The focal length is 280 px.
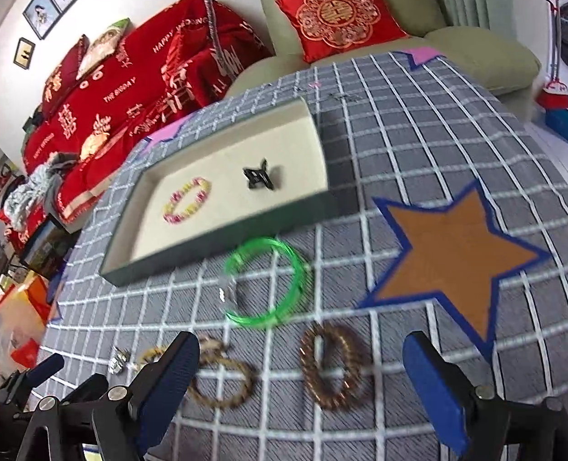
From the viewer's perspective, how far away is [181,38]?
910mm

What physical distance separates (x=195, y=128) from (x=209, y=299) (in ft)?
1.338

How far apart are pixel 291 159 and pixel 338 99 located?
0.149m

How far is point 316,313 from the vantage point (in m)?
0.193

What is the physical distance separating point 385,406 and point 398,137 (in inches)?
10.40

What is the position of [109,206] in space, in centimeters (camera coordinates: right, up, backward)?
(-35.2, 5.6, -48.5)

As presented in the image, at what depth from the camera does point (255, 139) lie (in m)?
0.384

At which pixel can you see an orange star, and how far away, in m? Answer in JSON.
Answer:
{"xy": [453, 245], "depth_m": 0.182}

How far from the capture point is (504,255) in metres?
0.159

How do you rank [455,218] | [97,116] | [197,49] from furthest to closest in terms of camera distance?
1. [97,116]
2. [197,49]
3. [455,218]

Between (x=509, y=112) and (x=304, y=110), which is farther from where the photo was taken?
(x=304, y=110)

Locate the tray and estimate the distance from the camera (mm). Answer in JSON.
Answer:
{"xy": [216, 241], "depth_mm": 252}

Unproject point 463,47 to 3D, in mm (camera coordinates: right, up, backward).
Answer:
(509, 564, -564)

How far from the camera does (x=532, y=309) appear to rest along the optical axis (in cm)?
12.7

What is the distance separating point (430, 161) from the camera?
24.2 centimetres

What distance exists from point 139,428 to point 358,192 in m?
0.240

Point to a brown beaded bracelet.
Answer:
(335, 373)

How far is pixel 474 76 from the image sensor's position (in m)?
0.526

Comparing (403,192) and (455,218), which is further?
(403,192)

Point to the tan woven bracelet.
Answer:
(221, 382)

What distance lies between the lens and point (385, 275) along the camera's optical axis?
0.191 m

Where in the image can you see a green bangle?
[266,286]
